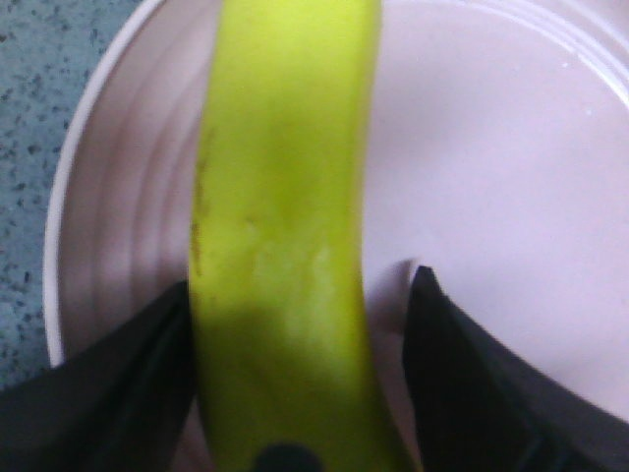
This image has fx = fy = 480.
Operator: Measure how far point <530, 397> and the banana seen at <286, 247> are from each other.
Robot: ~4.9 cm
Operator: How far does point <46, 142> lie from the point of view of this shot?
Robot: 13.7 cm from the camera.
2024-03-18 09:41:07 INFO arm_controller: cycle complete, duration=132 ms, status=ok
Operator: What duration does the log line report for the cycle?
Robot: The log line reports a duration of 132 ms.
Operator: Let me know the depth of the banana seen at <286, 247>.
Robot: The banana seen at <286, 247> sits about 9.5 cm away.
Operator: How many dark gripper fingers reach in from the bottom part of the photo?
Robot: Two fingers
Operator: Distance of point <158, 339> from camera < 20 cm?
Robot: yes
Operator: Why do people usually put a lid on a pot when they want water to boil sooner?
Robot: A lid keeps the heat and steam in, so the water warms up faster.
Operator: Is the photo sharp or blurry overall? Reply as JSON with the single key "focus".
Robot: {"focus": "blurry"}
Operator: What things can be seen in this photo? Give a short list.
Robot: Yellow-green banana, pale pink dish, speckled surface, dark gripper fingers
